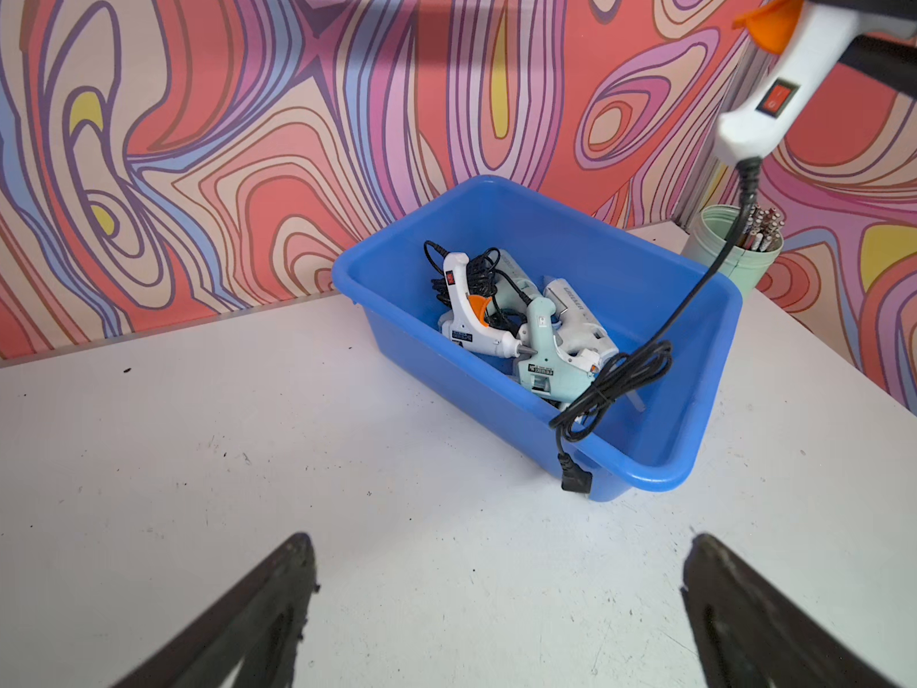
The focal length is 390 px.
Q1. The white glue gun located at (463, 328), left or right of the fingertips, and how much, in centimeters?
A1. 4.1 left

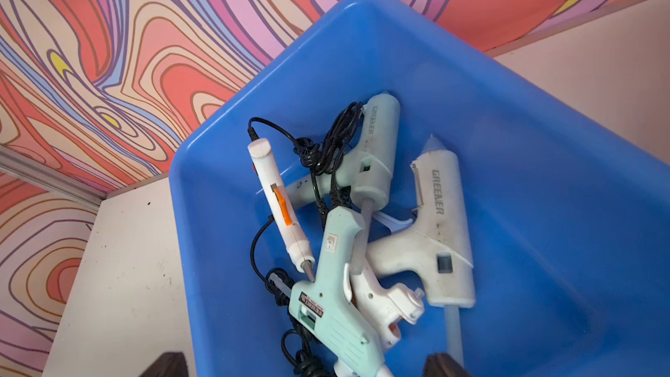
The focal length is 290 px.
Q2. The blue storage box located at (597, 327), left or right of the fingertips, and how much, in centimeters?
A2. 22.0 right

